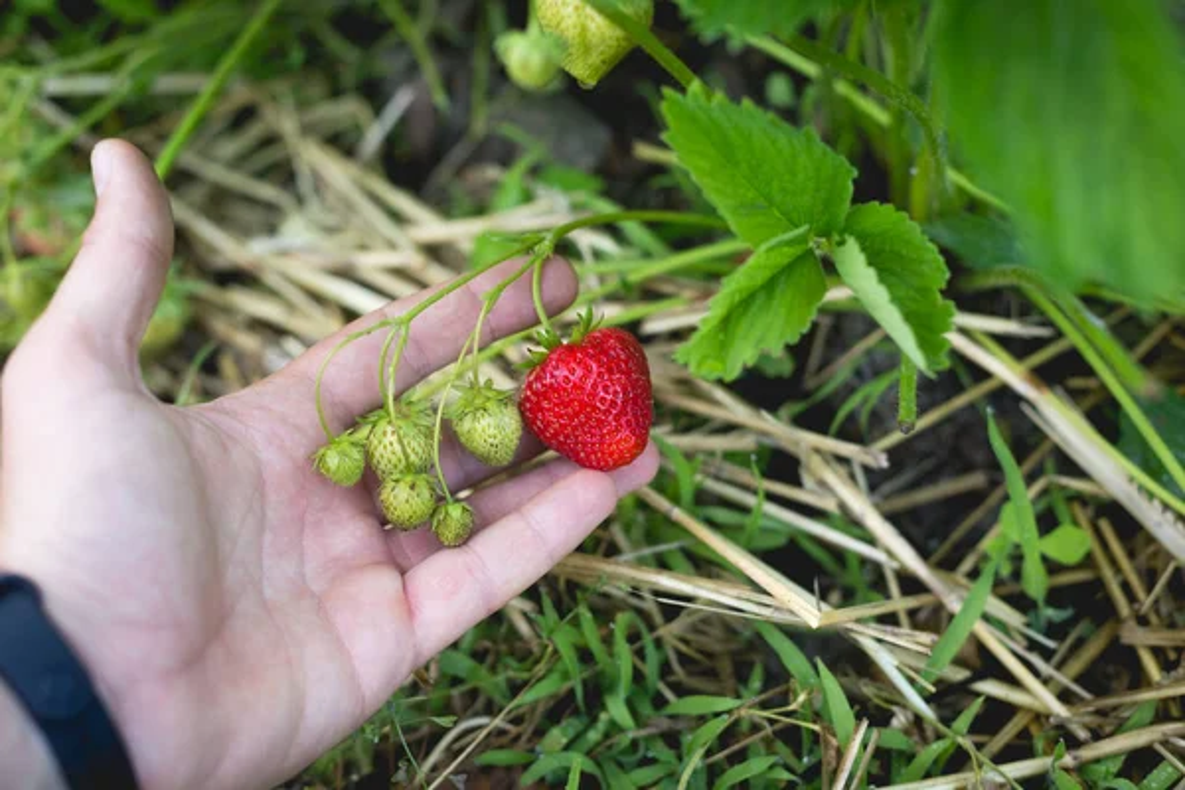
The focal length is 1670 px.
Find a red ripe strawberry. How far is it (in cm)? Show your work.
Position in the image: (591, 397)
Endpoints: (585, 320), (597, 469)
Apparent size = √((597 - 585)² + (469 - 320)²) = 149 px
Physical size ≈ 3.7 cm
Depth = focal length · physical size / apparent size = 1670 · 3.7 / 149 = 41.5 cm
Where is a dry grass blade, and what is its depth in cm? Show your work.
Position in the image: (929, 577)
Endpoints: (810, 455), (1087, 737)
Apparent size = √((1087 - 810)² + (737 - 455)²) = 395 px
Physical size ≈ 11.3 cm
Depth = focal length · physical size / apparent size = 1670 · 11.3 / 395 = 47.8 cm
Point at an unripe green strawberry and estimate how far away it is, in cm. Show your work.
Position in the image: (488, 423)
Endpoints: (471, 388), (506, 463)
Apparent size = √((506 - 471)² + (463 - 388)²) = 83 px
Physical size ≈ 2.1 cm
Depth = focal length · physical size / apparent size = 1670 · 2.1 / 83 = 42.3 cm
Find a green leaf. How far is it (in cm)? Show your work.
Position in the image: (757, 166)
Endpoints: (662, 105), (842, 220)
Apparent size = √((842 - 662)² + (220 - 105)²) = 214 px
Physical size ≈ 5.1 cm
Depth = focal length · physical size / apparent size = 1670 · 5.1 / 214 = 39.8 cm
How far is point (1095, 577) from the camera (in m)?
0.477
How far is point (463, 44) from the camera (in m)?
0.636
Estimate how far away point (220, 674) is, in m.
0.386
